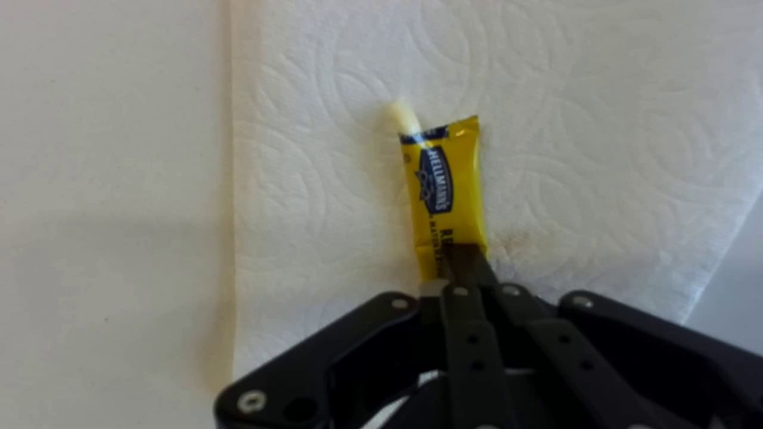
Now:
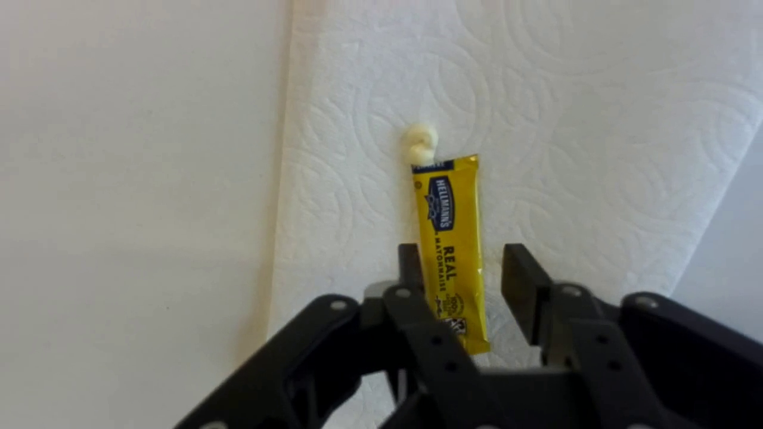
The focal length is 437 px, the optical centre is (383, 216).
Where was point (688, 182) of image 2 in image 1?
[740, 137]
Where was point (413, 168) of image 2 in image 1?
[400, 137]
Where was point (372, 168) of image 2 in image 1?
[345, 141]
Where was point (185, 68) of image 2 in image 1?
[98, 25]
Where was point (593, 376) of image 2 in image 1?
on the gripper
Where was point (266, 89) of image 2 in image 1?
[204, 47]
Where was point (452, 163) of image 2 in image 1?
[445, 129]
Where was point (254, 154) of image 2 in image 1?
[198, 131]
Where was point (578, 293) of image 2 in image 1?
on the gripper
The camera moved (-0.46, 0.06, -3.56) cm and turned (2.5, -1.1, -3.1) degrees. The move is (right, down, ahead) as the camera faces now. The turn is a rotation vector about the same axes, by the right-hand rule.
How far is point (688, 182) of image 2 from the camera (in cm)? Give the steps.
Same point in image 1: (740, 137)
Lens distortion: small
Corrected for the turn = (740, 137) rotated by (-2.5, 1.1, 3.1) degrees = (755, 175)
Parallax in x = 755 - 688 = 67 px
Pixels from centre = 755 - 383 = 372 px
Depth = (focal length * move right - pixels from centre * move ahead) / parallax = (437 * (-0.46) - 372 * (-3.56)) / 67 = (-201.02 - (-1324.32)) / 67 = 1123.3 / 67 = 16.8 cm
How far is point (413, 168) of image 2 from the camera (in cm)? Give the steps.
Same point in image 1: (400, 137)
Lens distortion: small
Corrected for the turn = (400, 137) rotated by (-2.5, 1.1, 3.1) degrees = (412, 158)
Parallax in y = 158 - 168 = -10 px
Pixels from centre = 158 - 216 = -58 px
Depth = (focal length * move down - pixels from centre * move ahead) / parallax = (437 * 0.06 - (-58) * (-3.56)) / (-10) = (26.22 - 206.48) / (-10) = -180.26 / (-10) = 18.0 cm
